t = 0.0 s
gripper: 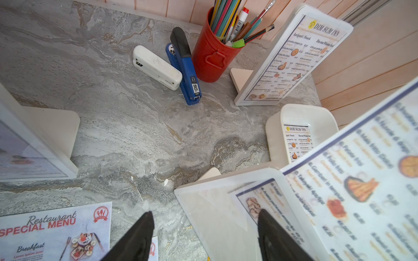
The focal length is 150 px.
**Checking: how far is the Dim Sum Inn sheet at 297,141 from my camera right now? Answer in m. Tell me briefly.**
About 0.451 m.

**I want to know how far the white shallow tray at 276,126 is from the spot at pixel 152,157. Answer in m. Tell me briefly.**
About 0.295 m.

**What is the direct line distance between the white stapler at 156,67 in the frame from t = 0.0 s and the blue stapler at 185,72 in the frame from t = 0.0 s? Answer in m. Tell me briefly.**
About 0.059 m apart.

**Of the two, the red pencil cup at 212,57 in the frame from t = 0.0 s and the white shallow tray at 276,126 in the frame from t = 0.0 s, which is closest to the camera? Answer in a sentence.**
That would be the red pencil cup.

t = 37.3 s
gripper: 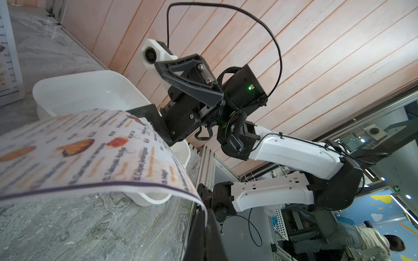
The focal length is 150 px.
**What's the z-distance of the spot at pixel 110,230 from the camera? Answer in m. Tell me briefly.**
Maybe 0.302 m.

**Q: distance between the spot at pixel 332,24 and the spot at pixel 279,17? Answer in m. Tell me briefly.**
Straight line: 0.165 m.

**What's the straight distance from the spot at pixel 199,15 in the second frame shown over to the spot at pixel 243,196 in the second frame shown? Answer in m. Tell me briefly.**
Just about 0.537 m.

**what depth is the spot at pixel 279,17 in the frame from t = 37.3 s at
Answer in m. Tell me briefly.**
0.458 m or so.

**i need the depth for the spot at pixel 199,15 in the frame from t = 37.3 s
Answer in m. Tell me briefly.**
Approximately 0.470 m.

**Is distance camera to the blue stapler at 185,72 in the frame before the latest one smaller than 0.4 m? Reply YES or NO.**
YES.

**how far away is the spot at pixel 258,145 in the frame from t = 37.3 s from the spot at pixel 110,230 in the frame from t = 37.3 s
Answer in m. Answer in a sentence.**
The distance is about 0.349 m.

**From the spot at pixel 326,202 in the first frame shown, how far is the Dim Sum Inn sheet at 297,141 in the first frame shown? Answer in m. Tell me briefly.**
About 0.383 m.

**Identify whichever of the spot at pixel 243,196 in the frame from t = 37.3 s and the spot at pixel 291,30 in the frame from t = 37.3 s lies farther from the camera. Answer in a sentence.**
The spot at pixel 291,30 in the frame from t = 37.3 s is more distant.

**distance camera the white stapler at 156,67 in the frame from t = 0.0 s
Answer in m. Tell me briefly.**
0.292 m, roughly.

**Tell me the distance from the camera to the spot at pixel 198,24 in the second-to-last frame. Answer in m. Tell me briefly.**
Close to 0.433 m.

